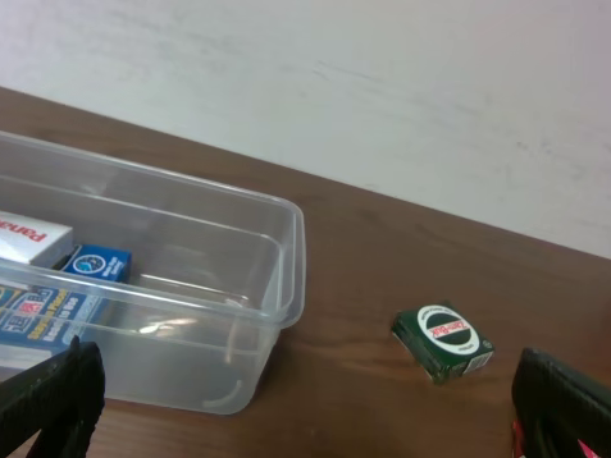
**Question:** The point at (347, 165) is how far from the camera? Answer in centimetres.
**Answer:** ~60.3 centimetres

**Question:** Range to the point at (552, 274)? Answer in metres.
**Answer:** ~0.551 metres

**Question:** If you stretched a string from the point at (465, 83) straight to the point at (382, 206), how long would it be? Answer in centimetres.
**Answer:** ~19.3 centimetres

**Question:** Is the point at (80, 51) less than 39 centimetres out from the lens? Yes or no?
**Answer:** no

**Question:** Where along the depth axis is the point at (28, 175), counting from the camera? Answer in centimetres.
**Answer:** ~30.7 centimetres

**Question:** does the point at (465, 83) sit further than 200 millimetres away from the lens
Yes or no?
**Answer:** yes

